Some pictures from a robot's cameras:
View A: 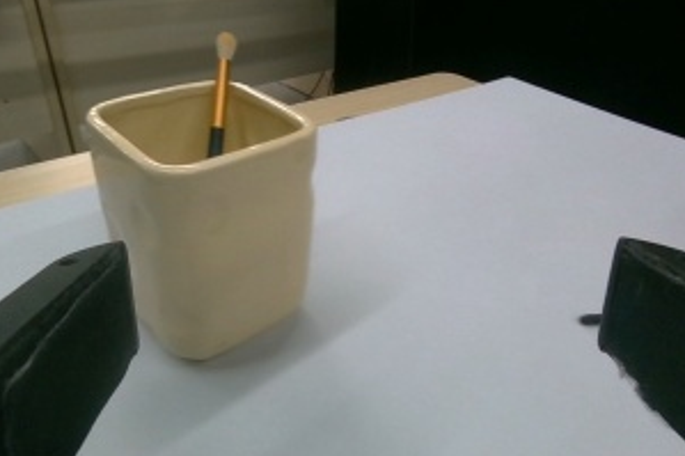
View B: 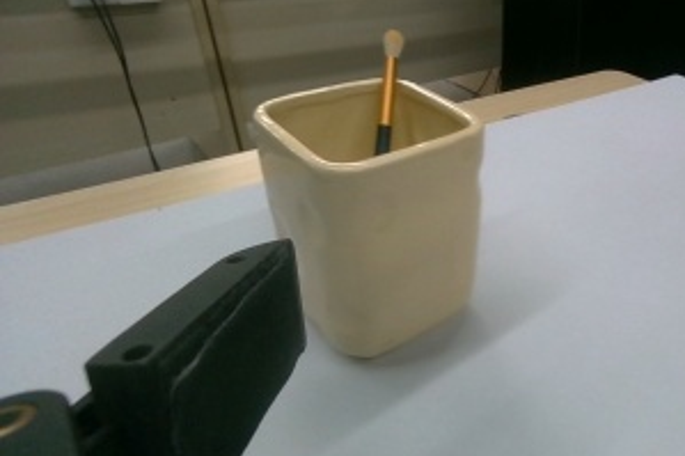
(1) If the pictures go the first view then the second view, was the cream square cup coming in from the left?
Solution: yes
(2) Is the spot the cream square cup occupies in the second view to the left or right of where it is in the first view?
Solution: right
